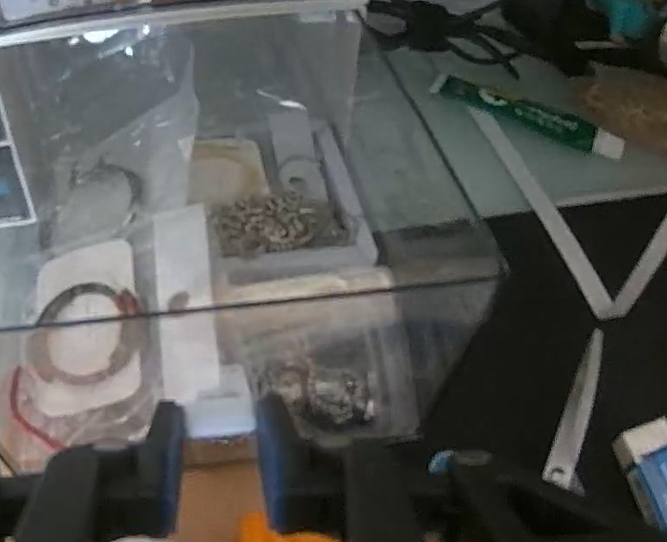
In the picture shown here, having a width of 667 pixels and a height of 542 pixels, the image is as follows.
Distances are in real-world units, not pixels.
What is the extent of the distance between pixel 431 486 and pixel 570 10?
0.417 meters

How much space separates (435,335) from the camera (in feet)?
0.547

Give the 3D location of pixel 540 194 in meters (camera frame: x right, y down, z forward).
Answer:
(0.105, -0.037, 0.307)

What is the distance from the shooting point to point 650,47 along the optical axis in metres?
0.365

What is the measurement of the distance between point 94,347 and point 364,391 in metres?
0.079

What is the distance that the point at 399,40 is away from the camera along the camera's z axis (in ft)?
1.238

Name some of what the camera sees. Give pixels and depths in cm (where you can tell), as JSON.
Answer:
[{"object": "drawer", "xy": [212, 277]}, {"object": "organizer", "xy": [58, 0], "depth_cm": 20.8}]

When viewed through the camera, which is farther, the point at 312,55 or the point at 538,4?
the point at 538,4

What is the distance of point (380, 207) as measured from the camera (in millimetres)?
246

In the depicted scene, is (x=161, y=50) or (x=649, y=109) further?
(x=649, y=109)

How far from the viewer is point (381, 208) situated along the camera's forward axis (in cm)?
24.6

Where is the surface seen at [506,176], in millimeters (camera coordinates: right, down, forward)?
(89, -47, 316)

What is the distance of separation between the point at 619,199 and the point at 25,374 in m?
0.289

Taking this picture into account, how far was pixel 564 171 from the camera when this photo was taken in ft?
1.062

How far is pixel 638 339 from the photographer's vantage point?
0.836ft

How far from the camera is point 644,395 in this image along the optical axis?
0.777ft

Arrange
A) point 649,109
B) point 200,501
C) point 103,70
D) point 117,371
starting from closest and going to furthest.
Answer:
point 117,371 → point 200,501 → point 103,70 → point 649,109

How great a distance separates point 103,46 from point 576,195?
236mm
